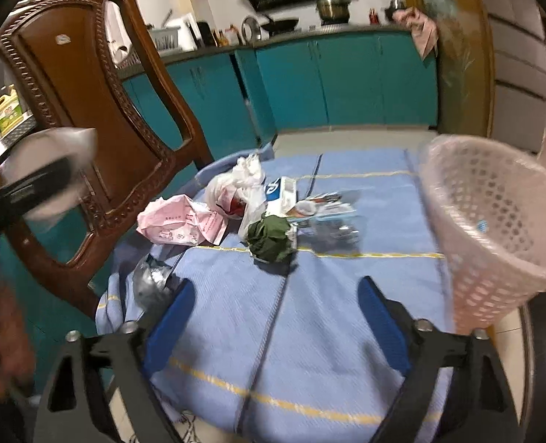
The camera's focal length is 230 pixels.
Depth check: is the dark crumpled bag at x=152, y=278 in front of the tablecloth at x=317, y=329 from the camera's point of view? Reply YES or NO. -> NO
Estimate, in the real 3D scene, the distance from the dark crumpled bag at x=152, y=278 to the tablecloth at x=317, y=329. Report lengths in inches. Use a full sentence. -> The estimated distance from the tablecloth at x=317, y=329 to the dark crumpled bag at x=152, y=278 is 7.2 in.
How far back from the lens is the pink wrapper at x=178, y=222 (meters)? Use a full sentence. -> The estimated depth of the pink wrapper at x=178, y=222 from the camera is 0.310 m.
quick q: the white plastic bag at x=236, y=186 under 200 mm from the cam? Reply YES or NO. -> NO
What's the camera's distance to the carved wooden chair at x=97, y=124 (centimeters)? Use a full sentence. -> The carved wooden chair at x=97, y=124 appears at a camera distance of 24.3 cm.
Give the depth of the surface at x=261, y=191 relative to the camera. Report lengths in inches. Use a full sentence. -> The z-distance from the camera to the surface at x=261, y=191 is 11.4 in.
